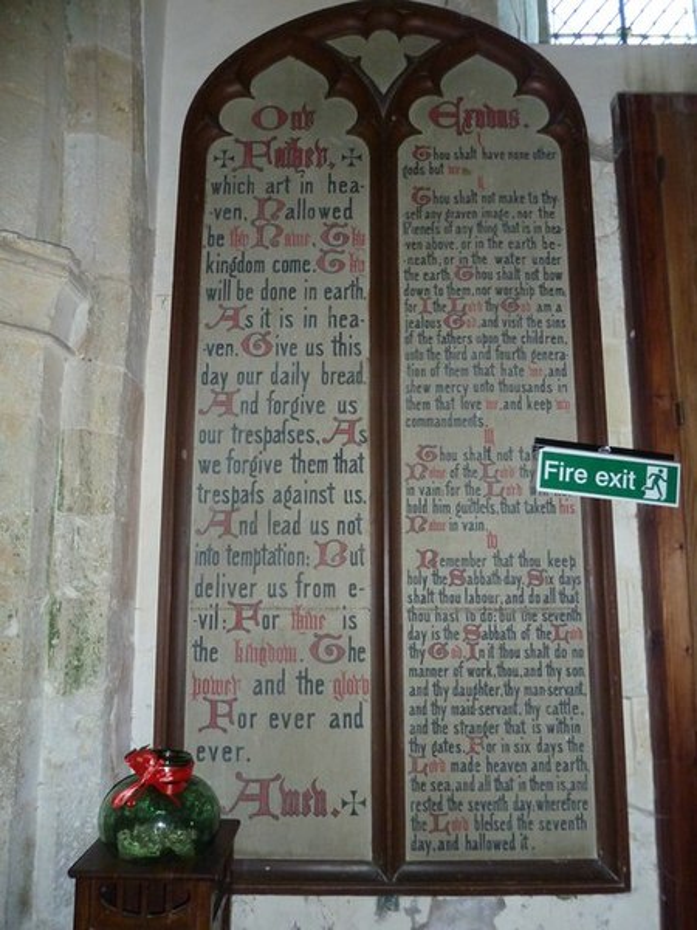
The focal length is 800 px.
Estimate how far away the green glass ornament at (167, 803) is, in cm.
190.6
